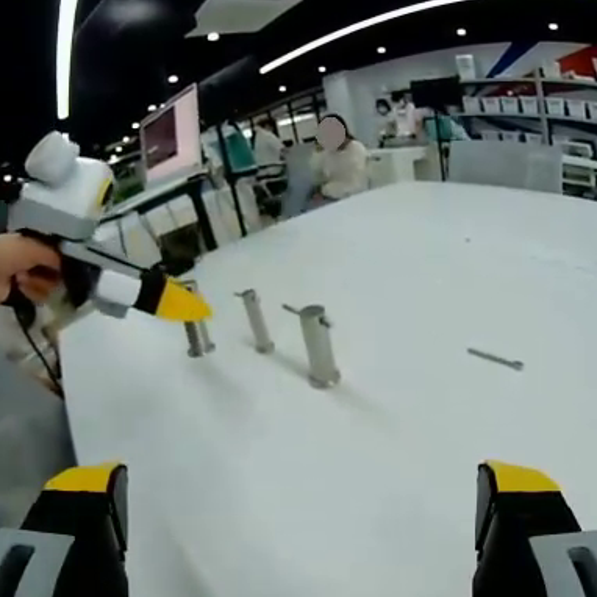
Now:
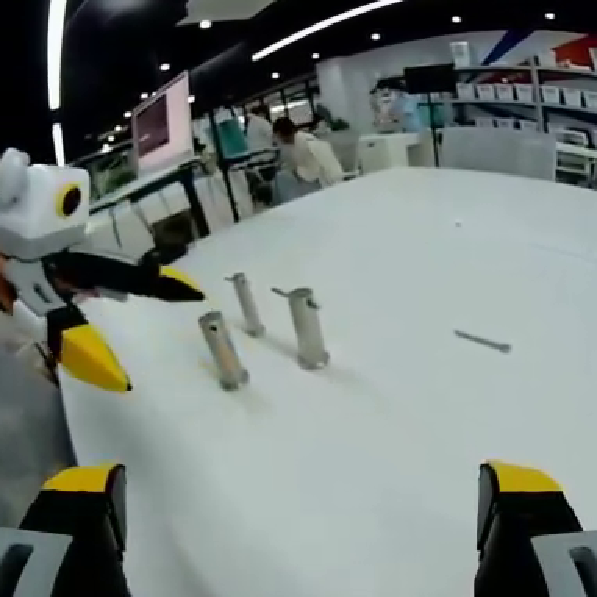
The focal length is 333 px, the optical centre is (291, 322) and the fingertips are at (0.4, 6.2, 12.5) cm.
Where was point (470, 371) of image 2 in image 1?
[479, 389]
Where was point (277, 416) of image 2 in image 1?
[284, 429]
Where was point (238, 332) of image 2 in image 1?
[247, 348]
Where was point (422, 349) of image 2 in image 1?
[432, 367]
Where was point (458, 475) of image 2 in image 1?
[464, 490]
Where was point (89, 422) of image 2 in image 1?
[93, 429]
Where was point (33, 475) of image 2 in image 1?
[35, 485]
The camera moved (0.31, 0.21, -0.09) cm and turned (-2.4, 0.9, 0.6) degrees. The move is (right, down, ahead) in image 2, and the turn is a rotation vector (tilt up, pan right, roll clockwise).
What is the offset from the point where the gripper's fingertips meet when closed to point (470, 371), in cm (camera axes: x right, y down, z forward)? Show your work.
In image 1: (479, 389)
Lens distortion: too large to triangulate
Depth: about 22.4 cm
Right of the camera: about 13.6 cm
Down from the camera: about 3.7 cm
From the fingertips = (right, down, depth) - fingertips = (13.6, 3.7, 22.4) - (0.4, 6.2, 12.5) = (13.2, -2.5, 9.9) cm
Would closing now pinch that exact spot? no
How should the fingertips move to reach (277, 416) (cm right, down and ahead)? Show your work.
In image 1: (284, 429)
Lens distortion: small
With the camera's turn undone = (284, 429) rotated by (2.4, -0.9, -0.6) degrees = (280, 414)
Parallax in x = 280 - 277 = 3 px, too small to triangulate
Depth: about 23.3 cm
Right of the camera: about -1.0 cm
Down from the camera: about 6.8 cm
From the fingertips = (right, down, depth) - fingertips = (-1.0, 6.8, 23.3) - (0.4, 6.2, 12.5) = (-1.4, 0.6, 10.8) cm
Would closing now pinch that exact spot? no
